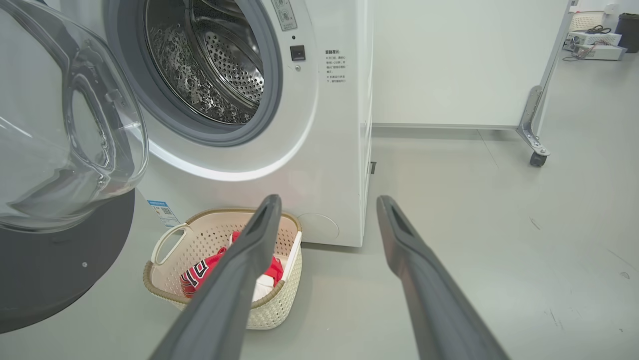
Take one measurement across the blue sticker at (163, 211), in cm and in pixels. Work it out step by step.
Actual span: about 8.2 cm
Edge pixels: (155, 200), (174, 225)
Span in pixels = sqrt((174 - 155)^2 + (225 - 200)^2) = 31 px
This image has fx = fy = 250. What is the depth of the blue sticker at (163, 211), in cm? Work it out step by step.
Depth = focal length * actual span / span in pixels = 250 * 8.2 / 31 = 66.1 cm
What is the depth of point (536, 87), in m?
0.753
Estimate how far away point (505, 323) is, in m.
0.414
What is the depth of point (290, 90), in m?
0.372
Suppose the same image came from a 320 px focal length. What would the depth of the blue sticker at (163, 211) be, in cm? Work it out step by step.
Depth = focal length * actual span / span in pixels = 320 * 8.2 / 31 = 84.6 cm
